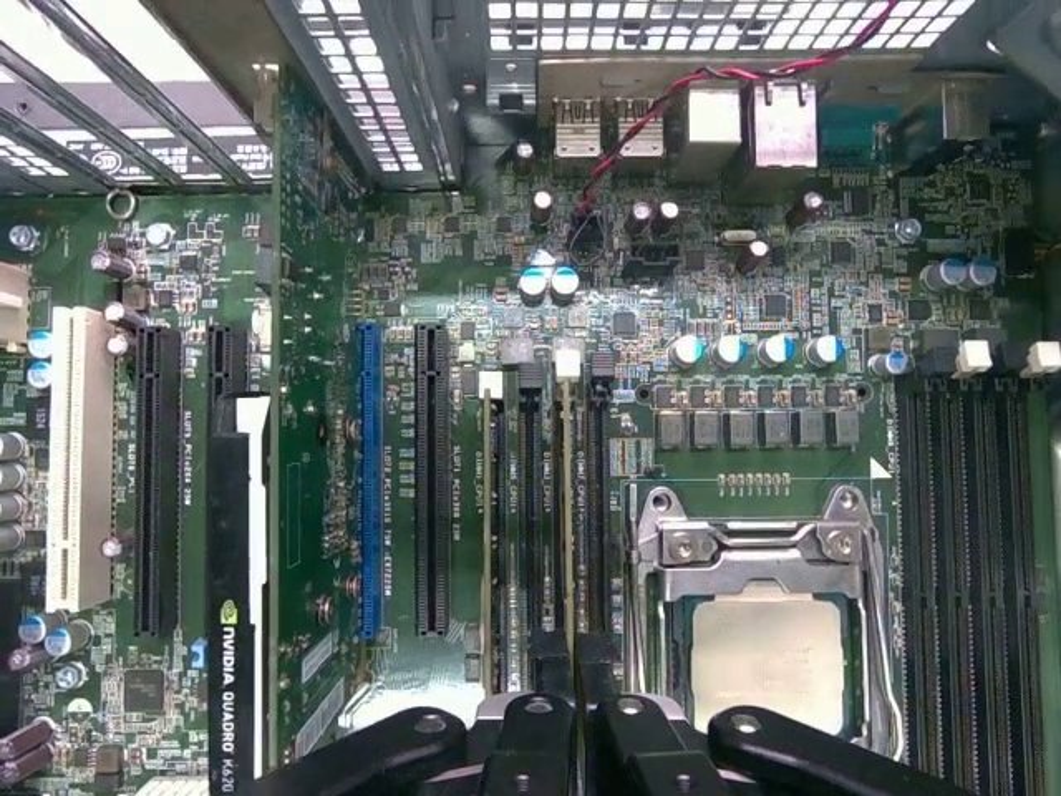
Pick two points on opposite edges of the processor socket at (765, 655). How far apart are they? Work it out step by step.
Actual span ≈ 4.3 cm
Endpoints: (691, 654), (842, 658)
Span in the image = √((842 - 691)² + (658 - 654)²) = 151 px
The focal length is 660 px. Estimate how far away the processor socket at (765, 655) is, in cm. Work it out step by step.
Depth = focal length · actual span / span in the image = 660 · 4.3 / 151 = 18.8 cm
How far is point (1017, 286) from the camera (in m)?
0.20
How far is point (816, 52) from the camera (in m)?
0.16
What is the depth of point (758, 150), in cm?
17.2
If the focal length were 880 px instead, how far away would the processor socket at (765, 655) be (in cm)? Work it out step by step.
Depth = focal length · actual span / span in the image = 880 · 4.3 / 151 = 25.1 cm
